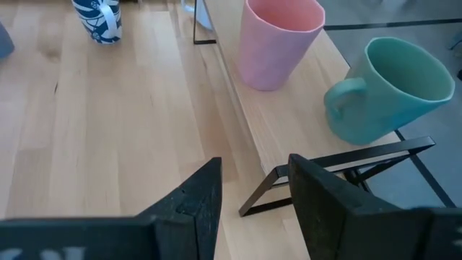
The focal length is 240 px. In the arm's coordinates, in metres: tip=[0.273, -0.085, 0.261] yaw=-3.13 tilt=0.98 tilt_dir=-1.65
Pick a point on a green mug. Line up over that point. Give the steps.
Green mug: at (380, 107)
Going straight down, the gripper lands at: (210, 253)
Offset right in the image: about 0.137 m
Offset up in the image: about 0.095 m
Image right, in the arm's axes = (cos(yaw), sin(yaw)) = (cos(-3.13), sin(-3.13)) = (-1.000, -0.012)
Image up, in the arm's axes = (-sin(yaw), cos(yaw)) = (0.012, -1.000)
Move = offset right * image right + offset up * image up = 0.137 * (-1.000, -0.012) + 0.095 * (0.012, -1.000) = (-0.136, -0.097) m
Target = tip + move = (0.273, -0.085) + (-0.136, -0.097) = (0.137, -0.182) m
Distance to move = sqrt((-0.136)^2 + (-0.097)^2) = 0.167 m
Lined up before the move (within 0.02 m)? 0.167 >= 0.02, so no
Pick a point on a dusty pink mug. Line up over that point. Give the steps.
Dusty pink mug: at (296, 15)
Going straight down, the gripper lands at: (210, 253)
Offset right in the image: about 0.073 m
Offset up in the image: about 0.221 m
Image right, in the arm's axes = (cos(yaw), sin(yaw)) = (cos(-3.13), sin(-3.13)) = (-1.000, -0.012)
Image up, in the arm's axes = (-sin(yaw), cos(yaw)) = (0.012, -1.000)
Move = offset right * image right + offset up * image up = 0.073 * (-1.000, -0.012) + 0.221 * (0.012, -1.000) = (-0.070, -0.222) m
Target = tip + move = (0.273, -0.085) + (-0.070, -0.222) = (0.203, -0.307) m
Distance to move = sqrt((-0.070)^2 + (-0.222)^2) = 0.233 m
Lined up before the move (within 0.02 m)? 0.233 >= 0.02, so no
